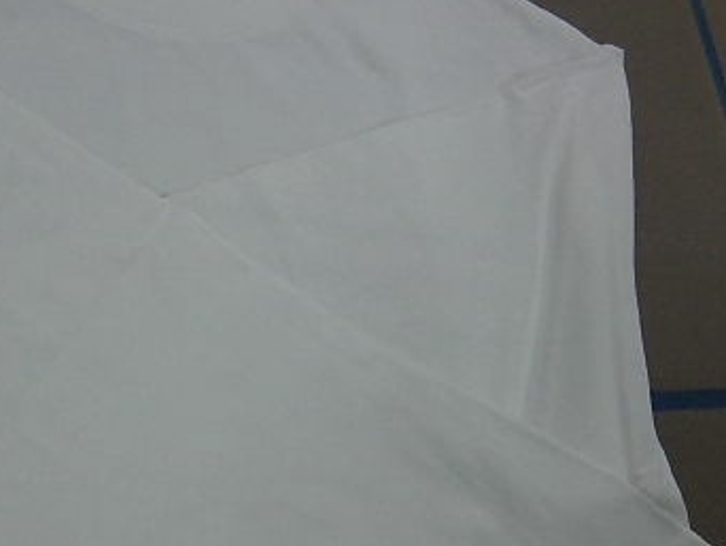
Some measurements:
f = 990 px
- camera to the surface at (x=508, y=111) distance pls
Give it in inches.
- 20.3 inches
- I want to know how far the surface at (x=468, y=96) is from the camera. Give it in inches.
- 19.8 inches
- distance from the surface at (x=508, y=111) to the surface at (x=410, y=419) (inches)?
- 7.3 inches
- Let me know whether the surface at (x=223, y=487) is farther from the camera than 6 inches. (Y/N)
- Y
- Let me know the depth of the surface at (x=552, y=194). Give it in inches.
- 20.0 inches
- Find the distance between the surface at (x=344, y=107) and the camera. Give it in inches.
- 18.0 inches
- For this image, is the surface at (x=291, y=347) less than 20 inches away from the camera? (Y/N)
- Y
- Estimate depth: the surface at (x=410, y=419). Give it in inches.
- 15.9 inches
